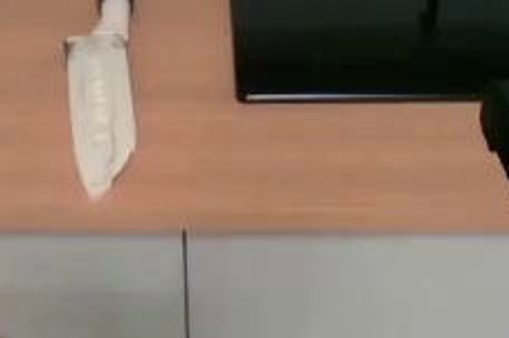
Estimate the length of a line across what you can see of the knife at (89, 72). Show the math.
Physical size ≈ 4.0 cm
Opposite edges: (66, 73), (129, 72)
Apparent size = √((129 − 66)² + (73 − 72)²) = 63 px
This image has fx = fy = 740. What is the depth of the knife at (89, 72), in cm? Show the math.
Distance from the camera = focal length × physical size ÷ apparent size = 740 × 4.0 ÷ 63 = 47.0 cm
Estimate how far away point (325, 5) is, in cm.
52.5
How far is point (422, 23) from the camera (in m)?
0.51
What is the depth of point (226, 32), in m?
0.51
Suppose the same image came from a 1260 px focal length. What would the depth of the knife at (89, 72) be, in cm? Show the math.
Distance from the camera = focal length × physical size ÷ apparent size = 1260 × 4.0 ÷ 63 = 80.0 cm
